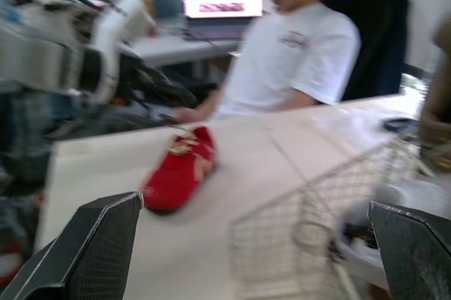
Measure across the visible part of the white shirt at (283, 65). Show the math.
True span ≈ 25.7 cm
Edge pixels: (277, 14), (288, 100)
Span in pixels = √((288 − 277)² + (100 − 14)²) = 87 px
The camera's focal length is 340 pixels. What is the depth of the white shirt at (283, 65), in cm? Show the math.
Distance from the camera = focal length × true span ÷ span in pixels = 340 × 25.7 ÷ 87 = 100.4 cm
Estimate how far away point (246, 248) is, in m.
0.393
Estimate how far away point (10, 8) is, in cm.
31.8
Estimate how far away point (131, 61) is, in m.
0.407
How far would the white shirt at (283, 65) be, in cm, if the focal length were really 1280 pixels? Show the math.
Distance from the camera = focal length × true span ÷ span in pixels = 1280 × 25.7 ÷ 87 = 378.1 cm
